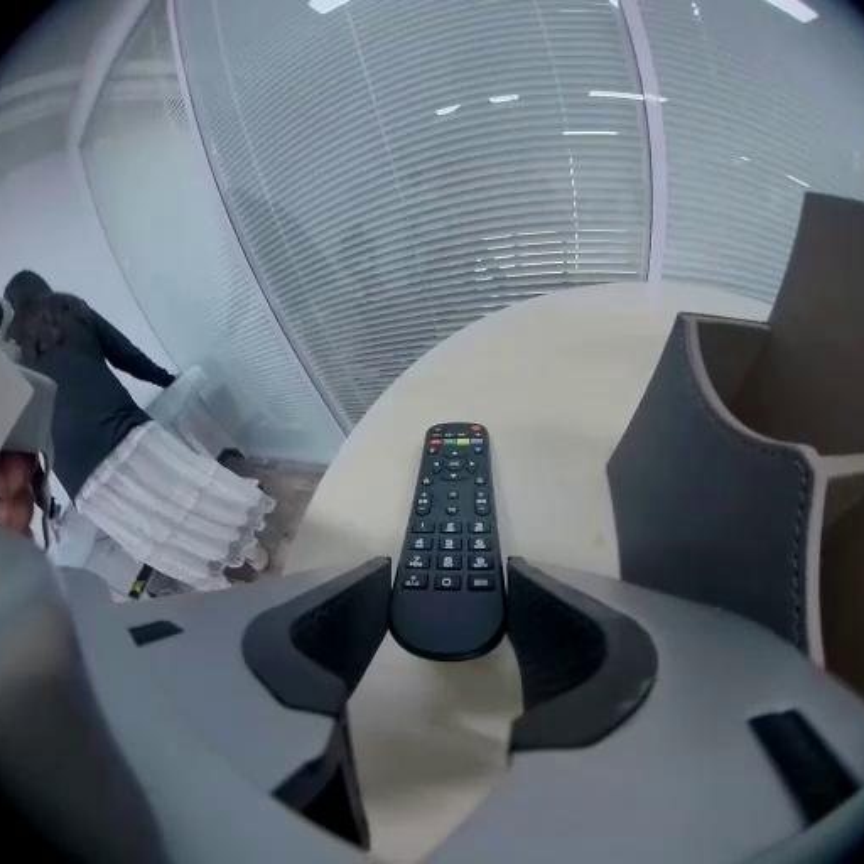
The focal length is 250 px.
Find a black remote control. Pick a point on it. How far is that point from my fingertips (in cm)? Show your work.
Where the fingertips would meet: pixel (432, 554), depth ≈ 10.7 cm
Black remote control: pixel (449, 608), depth ≈ 10.0 cm
Forward = object depth − fingertip depth = 10.0 − 10.7 = -0.7 cm
Right of the fingertips ≈ 0.8 cm
Down from the fingertips ≈ 2.4 cm
Distance = √(forward² + right² + down²) = √((-0.7)² + 0.8² + 2.4²) = 2.6 cm
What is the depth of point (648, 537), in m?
0.088
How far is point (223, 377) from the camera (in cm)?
101.3
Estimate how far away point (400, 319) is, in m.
0.681
